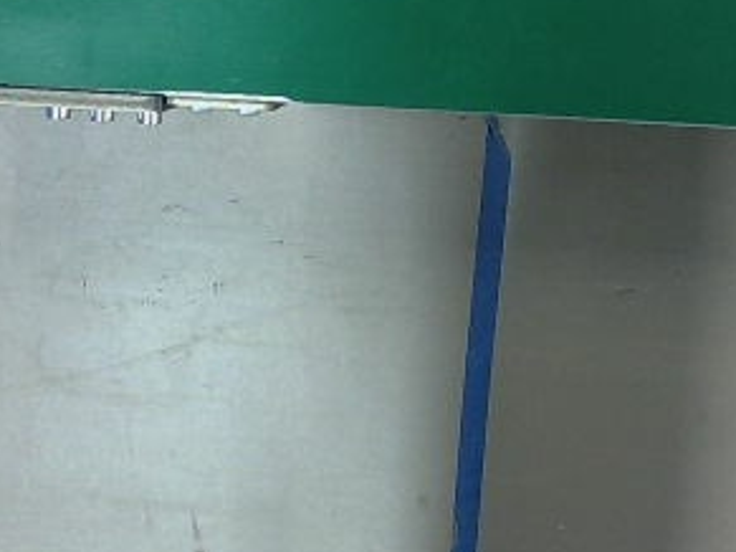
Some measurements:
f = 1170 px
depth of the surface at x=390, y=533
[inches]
Roughly 18.3 inches
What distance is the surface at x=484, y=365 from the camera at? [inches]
Roughly 17.7 inches
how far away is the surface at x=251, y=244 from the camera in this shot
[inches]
Roughly 17.4 inches
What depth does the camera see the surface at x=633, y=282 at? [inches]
Roughly 17.3 inches
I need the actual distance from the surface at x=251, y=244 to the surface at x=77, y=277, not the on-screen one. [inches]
Roughly 2.6 inches
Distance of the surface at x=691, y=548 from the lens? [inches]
Roughly 18.1 inches
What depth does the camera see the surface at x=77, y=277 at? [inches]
Roughly 17.7 inches
